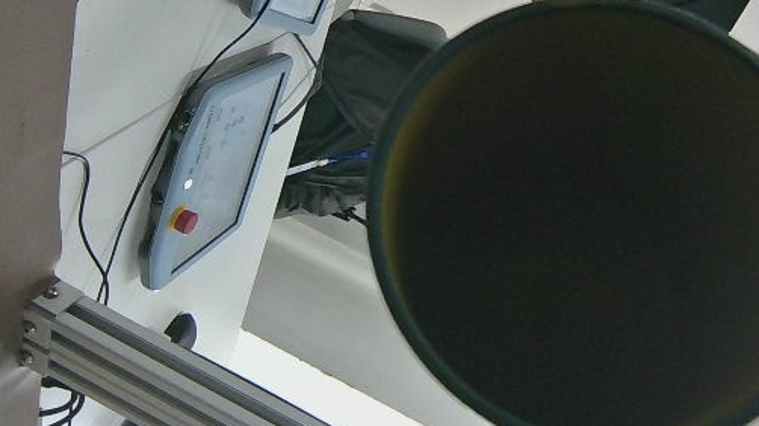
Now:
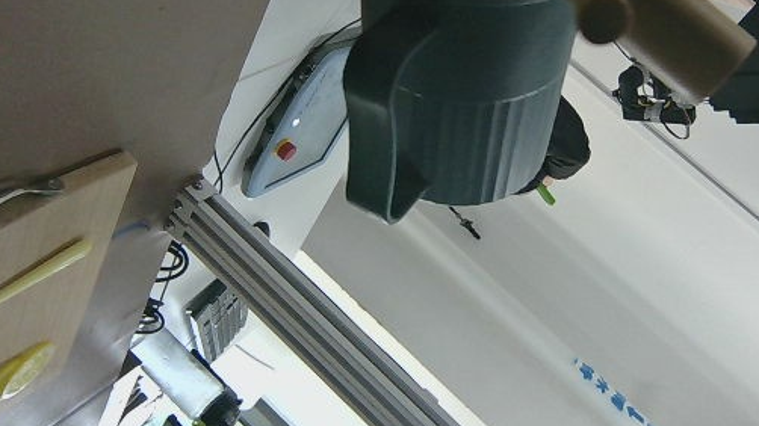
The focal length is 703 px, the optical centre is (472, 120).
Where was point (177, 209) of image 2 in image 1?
[29, 332]
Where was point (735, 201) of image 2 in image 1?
hidden
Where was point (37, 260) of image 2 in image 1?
out of view
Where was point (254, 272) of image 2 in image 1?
[160, 391]
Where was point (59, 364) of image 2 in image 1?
out of view
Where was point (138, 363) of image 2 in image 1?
out of view
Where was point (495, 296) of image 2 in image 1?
hidden
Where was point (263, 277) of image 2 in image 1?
[174, 394]
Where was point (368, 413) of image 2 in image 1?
out of view
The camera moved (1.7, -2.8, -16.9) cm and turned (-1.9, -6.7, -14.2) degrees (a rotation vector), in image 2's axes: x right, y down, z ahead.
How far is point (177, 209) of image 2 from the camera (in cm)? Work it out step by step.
Same point in image 1: (29, 332)
Lens distortion: small
Corrected for the turn = (29, 332) rotated by (1.9, 6.7, 14.2) degrees = (106, 197)
Parallax in x = 106 − 177 = -71 px
Pixels from centre = 106 − 472 = -366 px
Depth = (focal length × move right − pixels from centre × move ahead) / parallax = (703 × 1.7 − (-366) × (-16.9)) / (-71) = (1195.1 − 6185.4) / (-71) = -4990.3 / (-71) = 70.3 cm
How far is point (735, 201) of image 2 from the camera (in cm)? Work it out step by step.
Same point in image 1: hidden, so can't triangulate
Depth by eye ≈ 250.3 cm
